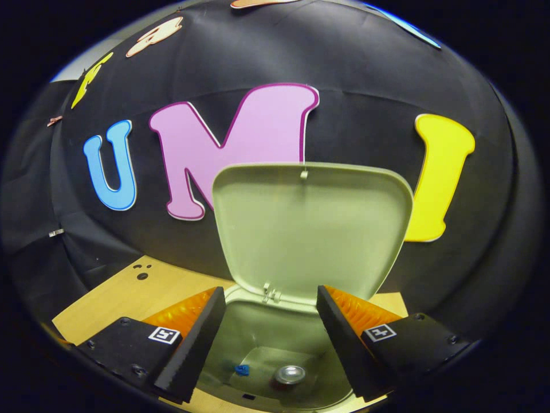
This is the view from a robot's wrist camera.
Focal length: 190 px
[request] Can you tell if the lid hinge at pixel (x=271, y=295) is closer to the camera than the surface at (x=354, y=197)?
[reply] No.
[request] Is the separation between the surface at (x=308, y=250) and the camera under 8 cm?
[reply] No.
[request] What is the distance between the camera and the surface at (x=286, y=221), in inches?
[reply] 7.1 in.
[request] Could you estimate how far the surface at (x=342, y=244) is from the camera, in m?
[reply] 0.173 m.
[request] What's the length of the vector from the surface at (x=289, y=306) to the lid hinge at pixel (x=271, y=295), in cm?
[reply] 3.0 cm.
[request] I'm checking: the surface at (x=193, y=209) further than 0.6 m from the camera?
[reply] No.
